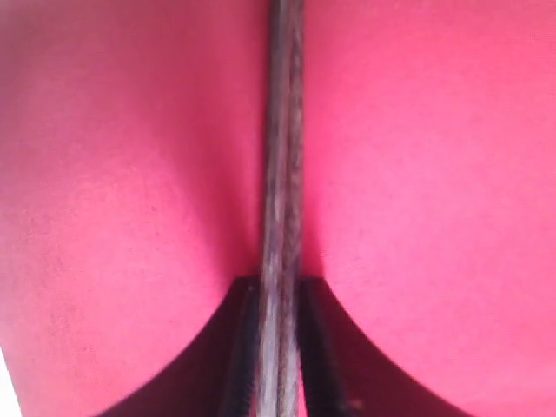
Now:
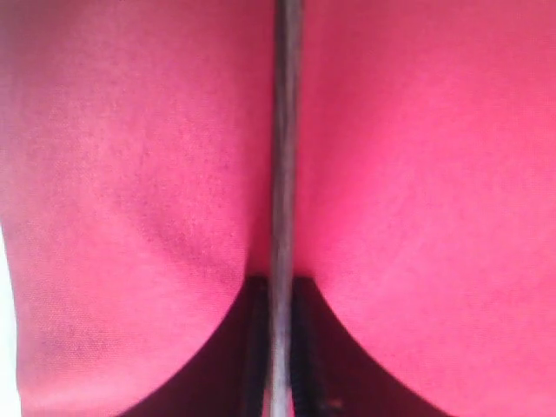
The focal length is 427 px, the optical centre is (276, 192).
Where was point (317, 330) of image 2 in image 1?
on the gripper
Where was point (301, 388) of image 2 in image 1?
on the gripper
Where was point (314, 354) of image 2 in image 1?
on the gripper
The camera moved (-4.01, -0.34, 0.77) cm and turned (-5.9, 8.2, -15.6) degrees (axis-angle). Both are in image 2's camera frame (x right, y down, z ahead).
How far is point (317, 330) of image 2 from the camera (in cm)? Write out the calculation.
Match in image 1: it moves with the camera, so can't triangulate
Depth ≈ 8.8 cm
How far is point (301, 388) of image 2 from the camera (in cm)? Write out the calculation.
Match in image 1: it moves with the camera, so can't triangulate
Depth ≈ 6.8 cm
